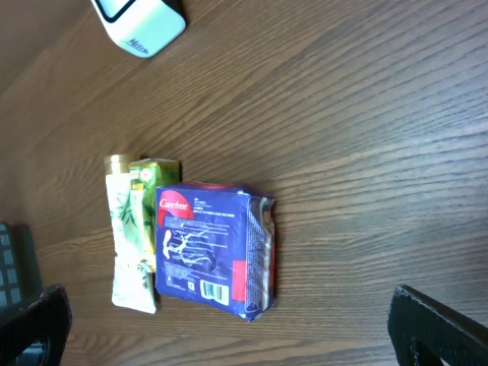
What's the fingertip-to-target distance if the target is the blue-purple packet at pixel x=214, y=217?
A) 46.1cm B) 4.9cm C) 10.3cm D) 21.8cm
D) 21.8cm
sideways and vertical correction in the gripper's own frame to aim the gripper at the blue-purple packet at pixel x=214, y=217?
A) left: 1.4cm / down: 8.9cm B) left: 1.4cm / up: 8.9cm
A) left: 1.4cm / down: 8.9cm
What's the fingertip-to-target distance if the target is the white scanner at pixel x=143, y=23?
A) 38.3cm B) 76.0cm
A) 38.3cm
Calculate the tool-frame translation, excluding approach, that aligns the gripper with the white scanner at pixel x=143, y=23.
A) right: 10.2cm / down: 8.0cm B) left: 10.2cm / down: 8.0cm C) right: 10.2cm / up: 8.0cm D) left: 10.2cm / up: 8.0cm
D) left: 10.2cm / up: 8.0cm
